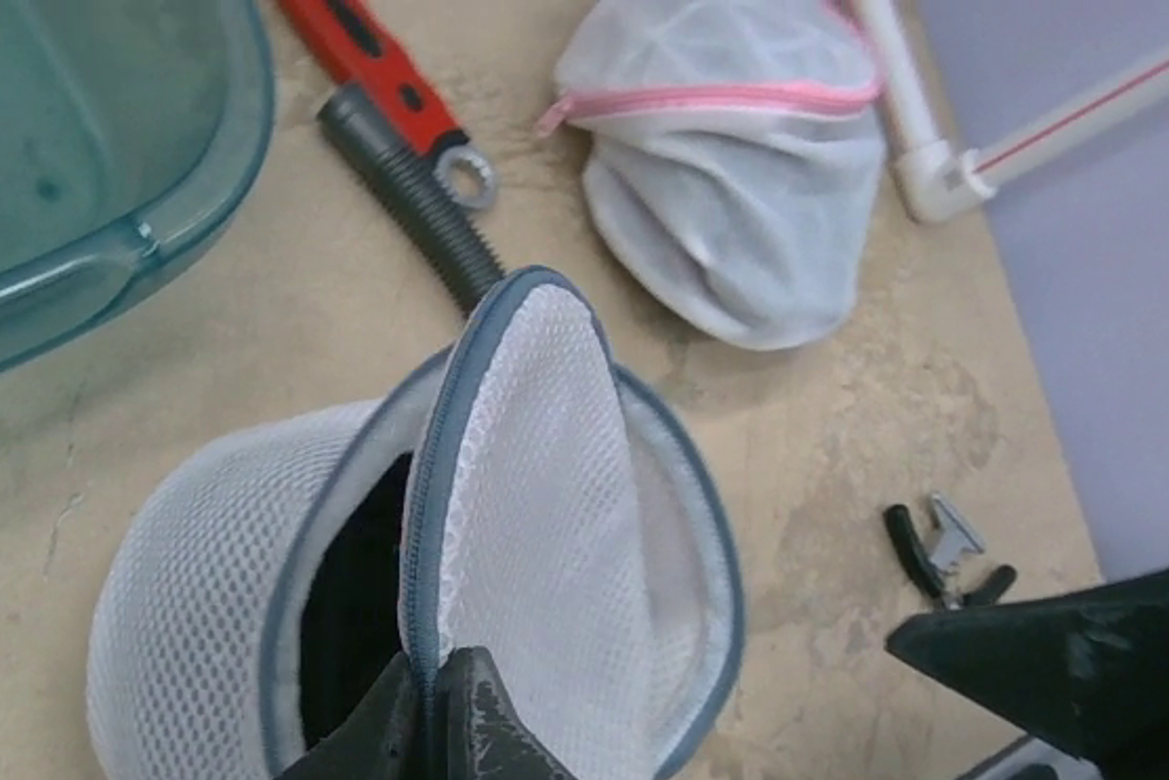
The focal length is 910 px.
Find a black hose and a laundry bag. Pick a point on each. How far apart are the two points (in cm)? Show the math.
Black hose: at (364, 137), depth ≈ 36.9 cm
Laundry bag: at (718, 89), depth ≈ 35.7 cm
Gap across the image ≈ 14.3 cm
Depth gap = 36.9 − 35.7 = 1.2 cm
Distance = √(gap across the image² + depth gap²) = √(14.3² + 1.2²) = 14.4 cm
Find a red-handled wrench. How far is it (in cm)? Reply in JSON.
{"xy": [358, 53], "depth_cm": 38.0}
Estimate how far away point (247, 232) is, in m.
0.35
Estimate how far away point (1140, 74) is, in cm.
47.5
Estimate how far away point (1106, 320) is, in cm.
63.2
